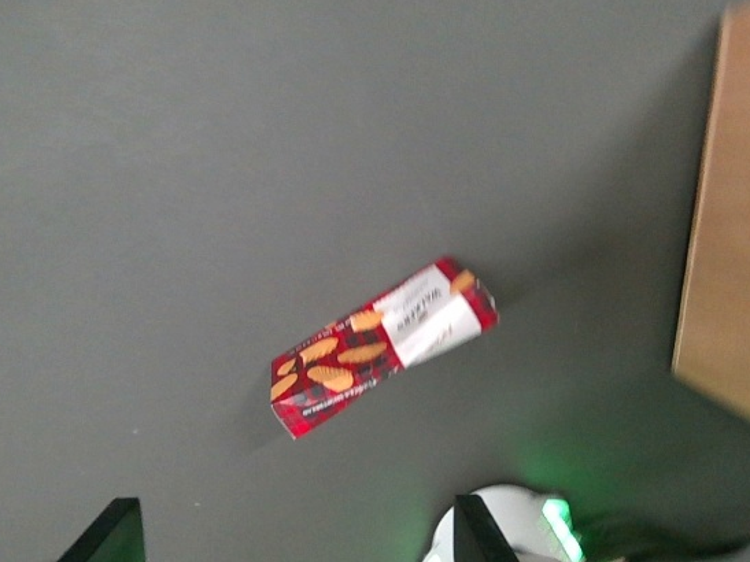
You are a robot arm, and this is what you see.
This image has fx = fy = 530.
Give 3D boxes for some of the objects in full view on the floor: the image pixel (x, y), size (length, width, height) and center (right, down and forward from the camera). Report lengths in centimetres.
- red almond snack box: [442, 306]; [20.5, 4.3, 11.9]; [-0.1, 5.3, 49.2] cm

